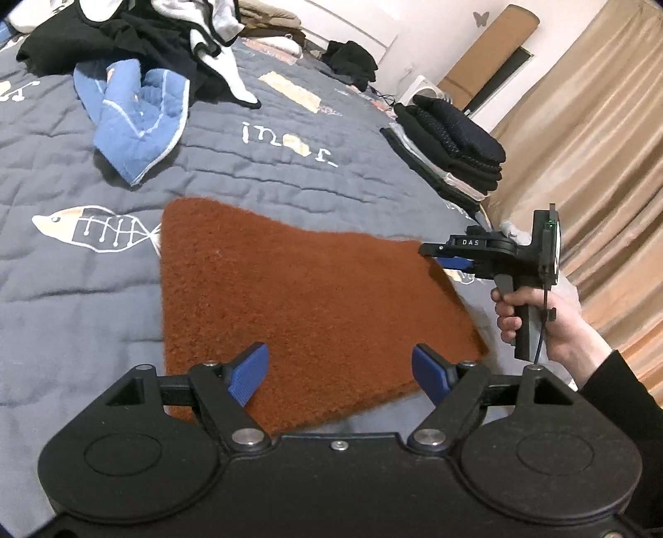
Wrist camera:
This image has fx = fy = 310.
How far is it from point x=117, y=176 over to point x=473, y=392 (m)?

They're about 0.322m apart.

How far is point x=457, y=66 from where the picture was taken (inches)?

Looks like 67.6in.

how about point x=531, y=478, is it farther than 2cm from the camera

yep

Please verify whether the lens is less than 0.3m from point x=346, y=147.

nope

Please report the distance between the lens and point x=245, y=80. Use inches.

Somewhere near 24.6in.

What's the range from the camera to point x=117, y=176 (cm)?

23.2cm from the camera.

